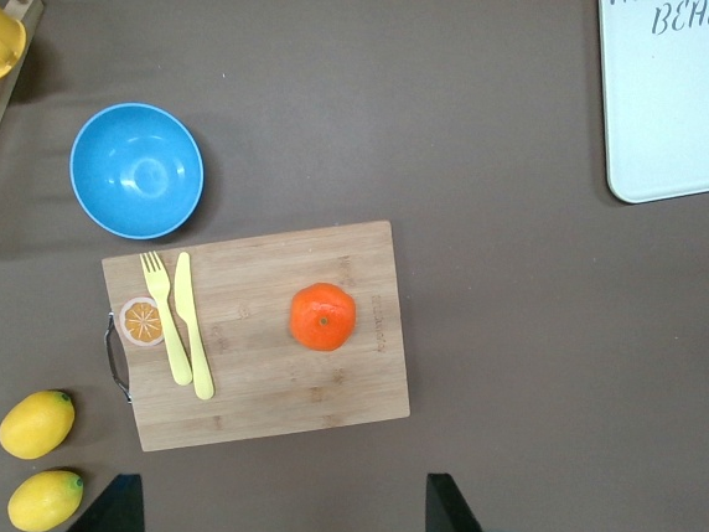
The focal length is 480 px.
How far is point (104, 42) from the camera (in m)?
0.51
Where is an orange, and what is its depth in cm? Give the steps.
Pixel: (321, 309)
Edges: (322, 283), (322, 350)
Span in the image = 350 - 283 = 67 px
Actual span: about 7.2 cm
Depth = focal length * actual span / span in the image = 480 * 7.2 / 67 = 51.6 cm
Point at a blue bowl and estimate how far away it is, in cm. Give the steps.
Pixel: (134, 158)
Edges: (136, 103), (136, 238)
Span in the image = 238 - 103 = 135 px
Actual span: about 13.6 cm
Depth = focal length * actual span / span in the image = 480 * 13.6 / 135 = 48.4 cm
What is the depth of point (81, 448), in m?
0.59
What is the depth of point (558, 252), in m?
0.57
